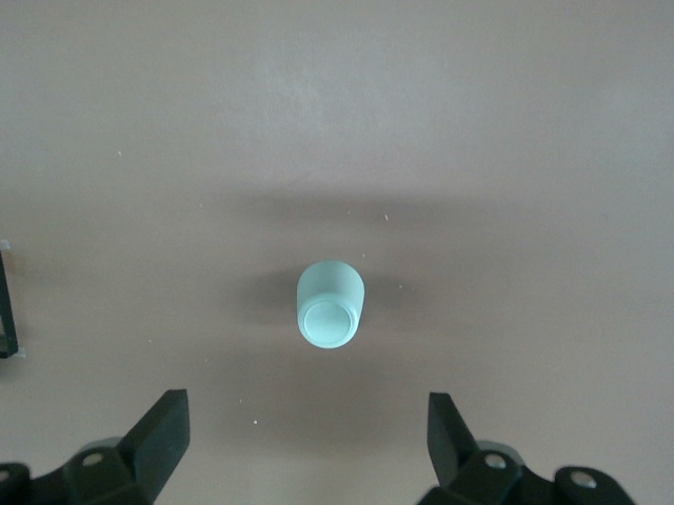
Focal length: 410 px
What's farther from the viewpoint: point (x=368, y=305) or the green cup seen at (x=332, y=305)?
point (x=368, y=305)
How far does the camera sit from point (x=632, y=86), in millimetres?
roughly 401 millimetres
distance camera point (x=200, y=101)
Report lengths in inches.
roughly 16.1 inches
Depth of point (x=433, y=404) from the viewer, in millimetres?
roughly 152 millimetres
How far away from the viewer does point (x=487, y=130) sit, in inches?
roughly 16.3 inches
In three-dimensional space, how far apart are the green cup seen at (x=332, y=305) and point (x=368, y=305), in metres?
roughly 0.103 metres
